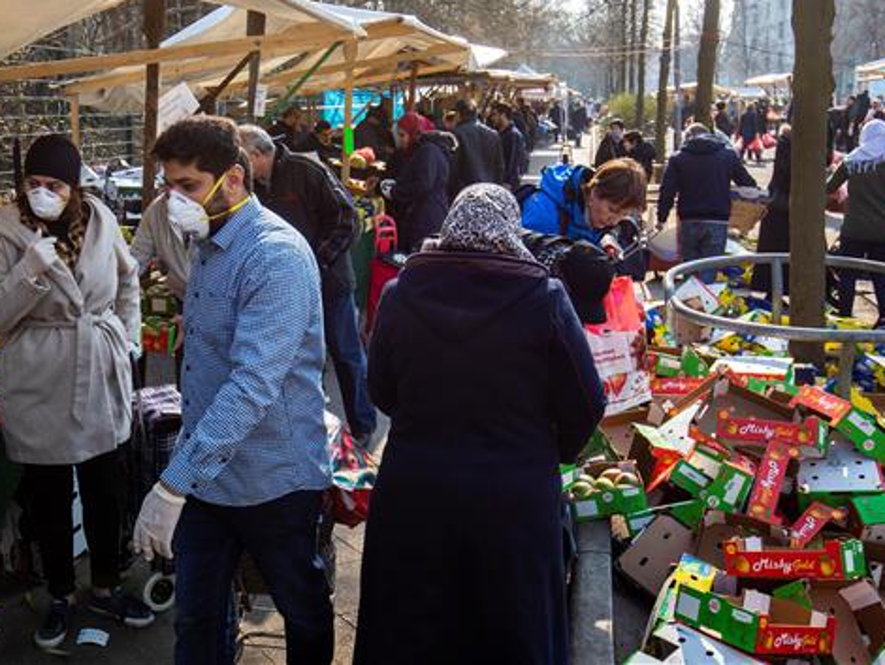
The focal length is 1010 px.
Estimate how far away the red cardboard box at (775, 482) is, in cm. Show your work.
Opposite edges: (783, 442), (760, 521)
Physical size ≈ 31.5 cm
Size in pixels = √((783 − 760)² + (521 − 442)²) = 82 px
Distance = focal length × physical size ÷ size in pixels = 1010 × 31.5 ÷ 82 = 388.0 cm
